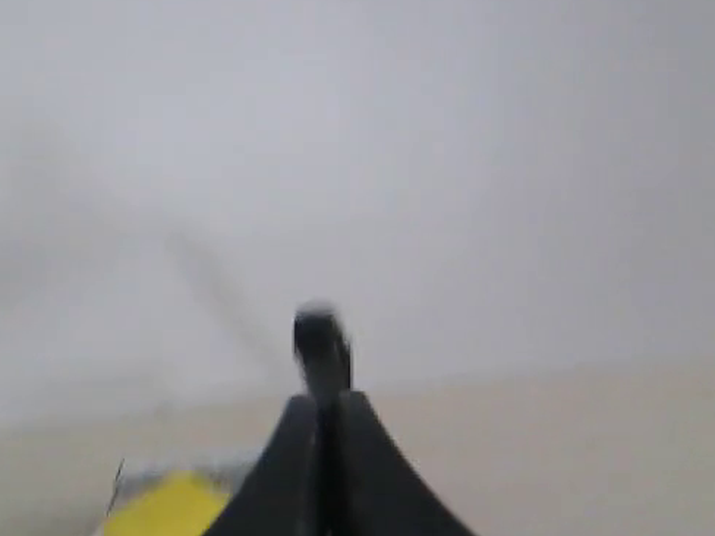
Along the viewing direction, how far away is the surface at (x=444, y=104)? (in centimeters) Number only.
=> 61.0
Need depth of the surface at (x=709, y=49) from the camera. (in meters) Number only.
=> 0.592
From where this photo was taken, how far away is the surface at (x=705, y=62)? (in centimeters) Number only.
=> 59.6
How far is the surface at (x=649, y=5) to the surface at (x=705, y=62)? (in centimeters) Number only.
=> 6.7
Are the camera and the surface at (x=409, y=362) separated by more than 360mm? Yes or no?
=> Yes
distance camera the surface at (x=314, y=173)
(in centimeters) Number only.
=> 63.3
